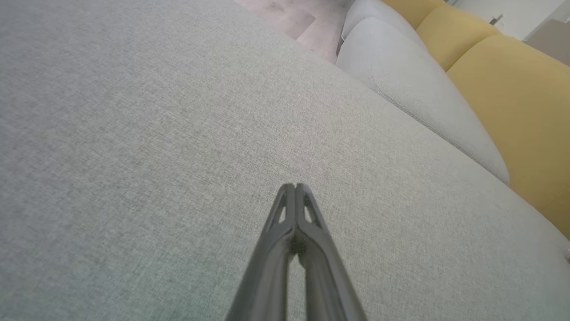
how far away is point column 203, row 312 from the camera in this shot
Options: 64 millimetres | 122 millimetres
122 millimetres
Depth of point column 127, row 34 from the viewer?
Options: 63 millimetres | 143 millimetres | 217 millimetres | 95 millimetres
217 millimetres
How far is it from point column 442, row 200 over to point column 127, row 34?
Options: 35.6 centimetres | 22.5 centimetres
35.6 centimetres
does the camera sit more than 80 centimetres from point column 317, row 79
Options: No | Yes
No
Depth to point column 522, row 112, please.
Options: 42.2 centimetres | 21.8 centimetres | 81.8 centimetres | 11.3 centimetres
81.8 centimetres
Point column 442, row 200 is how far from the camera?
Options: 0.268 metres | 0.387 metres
0.268 metres
